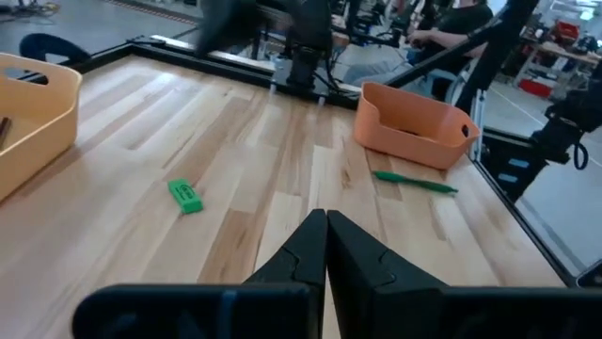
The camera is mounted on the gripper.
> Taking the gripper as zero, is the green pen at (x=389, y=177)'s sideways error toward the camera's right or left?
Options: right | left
right
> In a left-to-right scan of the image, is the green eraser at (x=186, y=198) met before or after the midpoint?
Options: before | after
before
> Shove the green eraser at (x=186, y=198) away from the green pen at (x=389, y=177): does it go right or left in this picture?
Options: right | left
left
